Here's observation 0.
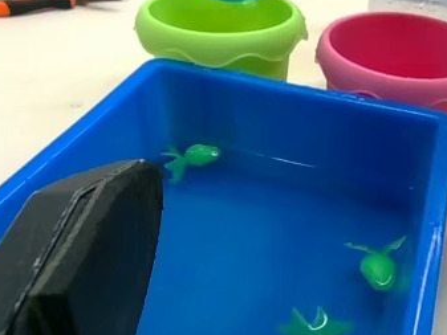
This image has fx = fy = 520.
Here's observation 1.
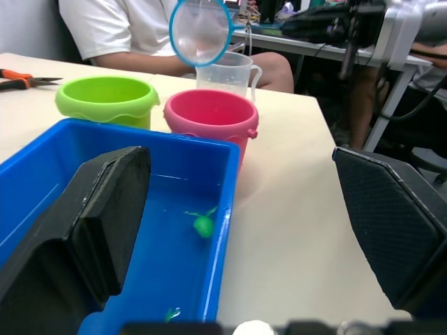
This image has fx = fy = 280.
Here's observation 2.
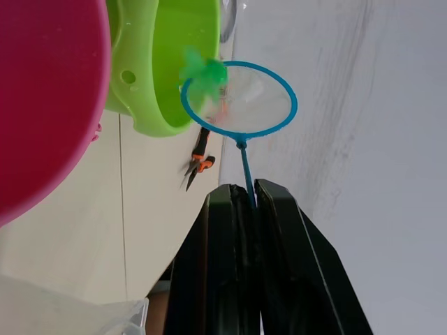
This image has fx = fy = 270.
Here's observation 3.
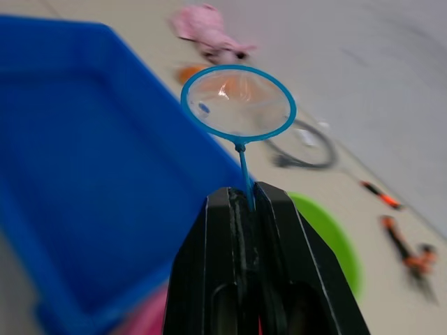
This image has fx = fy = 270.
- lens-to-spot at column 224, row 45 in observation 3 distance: 604 mm.
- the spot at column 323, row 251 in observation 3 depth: 63 mm.
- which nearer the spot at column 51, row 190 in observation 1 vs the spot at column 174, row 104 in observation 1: The spot at column 51, row 190 in observation 1.
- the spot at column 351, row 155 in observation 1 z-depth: 87 mm.
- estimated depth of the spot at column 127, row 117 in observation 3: 335 mm.
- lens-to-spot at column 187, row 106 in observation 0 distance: 329 mm.
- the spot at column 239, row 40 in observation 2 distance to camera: 543 mm.
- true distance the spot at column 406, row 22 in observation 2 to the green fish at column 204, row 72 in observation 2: 464 mm.
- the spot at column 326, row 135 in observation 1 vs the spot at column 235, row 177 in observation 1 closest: The spot at column 235, row 177 in observation 1.
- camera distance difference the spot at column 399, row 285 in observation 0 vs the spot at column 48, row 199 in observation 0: 168 mm.
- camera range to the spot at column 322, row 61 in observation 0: 321 mm.
